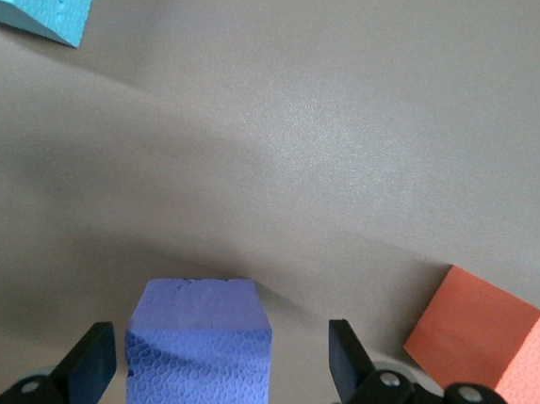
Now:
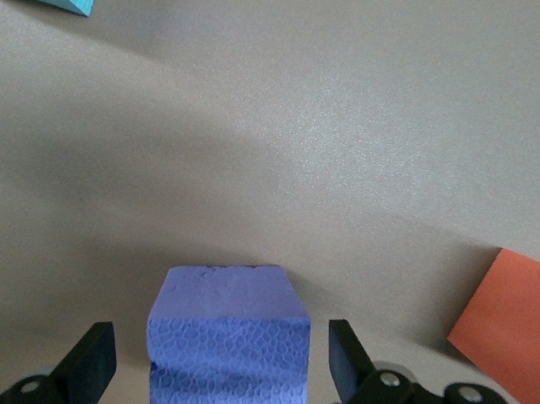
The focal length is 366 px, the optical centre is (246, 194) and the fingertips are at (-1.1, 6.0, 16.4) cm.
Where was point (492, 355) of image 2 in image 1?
[441, 362]
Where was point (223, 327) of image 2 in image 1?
[194, 337]
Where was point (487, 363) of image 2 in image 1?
[436, 370]
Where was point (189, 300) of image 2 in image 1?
[165, 312]
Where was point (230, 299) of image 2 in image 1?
[202, 312]
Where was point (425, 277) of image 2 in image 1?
[383, 290]
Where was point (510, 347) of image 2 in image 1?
[454, 356]
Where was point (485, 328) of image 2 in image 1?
[436, 337]
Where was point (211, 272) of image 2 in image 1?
[187, 285]
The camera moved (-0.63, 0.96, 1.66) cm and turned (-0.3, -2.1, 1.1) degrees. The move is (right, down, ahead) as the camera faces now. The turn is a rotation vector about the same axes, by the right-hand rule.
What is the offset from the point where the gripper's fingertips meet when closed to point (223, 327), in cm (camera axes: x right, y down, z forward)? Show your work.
In image 1: (194, 337)
Lens distortion: small
Without the rotation = (194, 337) rotated by (0.3, 2.1, -1.1) degrees = (210, 335)
Parallax in x = 210 - 223 = -13 px
Pixels from centre = 210 - 246 = -36 px
Depth = (focal length * move right - pixels from centre * move ahead) / parallax = (366 * (-0.63) - (-36) * 1.66) / (-13) = (-230.58 - (-59.76)) / (-13) = -170.82 / (-13) = 13.1 cm
Right of the camera = (x - centre x) * depth / focal length = (223 - 246) * 13.1 / 366 = -0.8 cm
Down from the camera = (y - centre y) * depth / focal length = (327 - 194) * 13.1 / 366 = 4.8 cm
Offset = (right, down, depth) - fingertips = (-0.8, 4.8, 13.1) - (-1.1, 6.0, 16.4) = (0.3, -1.2, -3.3) cm
Between the fingers? maybe
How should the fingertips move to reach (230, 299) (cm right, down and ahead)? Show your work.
In image 1: (202, 312)
Lens distortion: small
Without the rotation = (202, 312) rotated by (0.3, 2.1, -1.1) degrees = (218, 310)
Parallax in x = 218 - 230 = -12 px
Pixels from centre = 218 - 246 = -28 px
Depth = (focal length * move right - pixels from centre * move ahead) / parallax = (366 * (-0.63) - (-28) * 1.66) / (-12) = (-230.58 - (-46.48)) / (-12) = -184.1 / (-12) = 15.3 cm
Right of the camera = (x - centre x) * depth / focal length = (230 - 246) * 15.3 / 366 = -0.7 cm
Down from the camera = (y - centre y) * depth / focal length = (299 - 194) * 15.3 / 366 = 4.4 cm
Offset = (right, down, depth) - fingertips = (-0.7, 4.4, 15.3) - (-1.1, 6.0, 16.4) = (0.4, -1.6, -1.1) cm
Between the fingers? maybe
